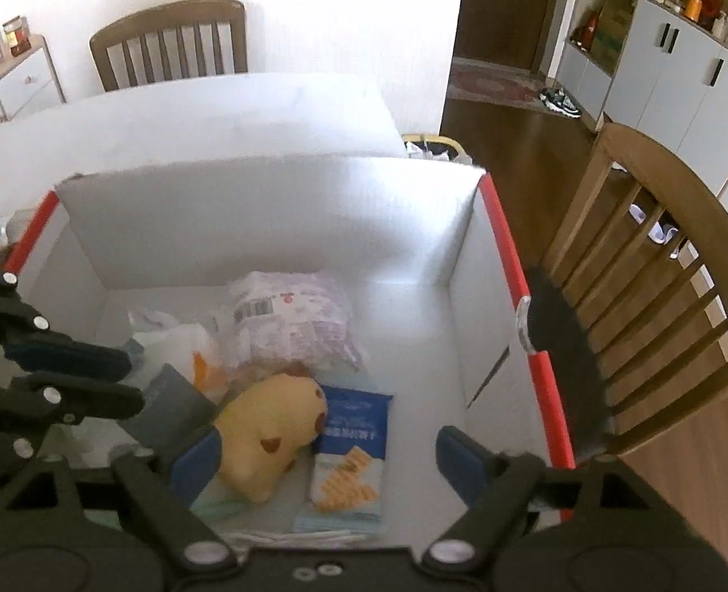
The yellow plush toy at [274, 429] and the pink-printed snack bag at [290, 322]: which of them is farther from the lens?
pink-printed snack bag
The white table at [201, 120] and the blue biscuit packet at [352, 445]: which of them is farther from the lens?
white table
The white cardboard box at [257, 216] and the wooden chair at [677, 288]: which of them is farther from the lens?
wooden chair
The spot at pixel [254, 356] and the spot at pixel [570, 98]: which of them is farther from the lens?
spot at pixel [570, 98]
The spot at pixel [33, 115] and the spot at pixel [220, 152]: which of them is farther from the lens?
spot at pixel [33, 115]
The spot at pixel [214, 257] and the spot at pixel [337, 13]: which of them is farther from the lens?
spot at pixel [337, 13]
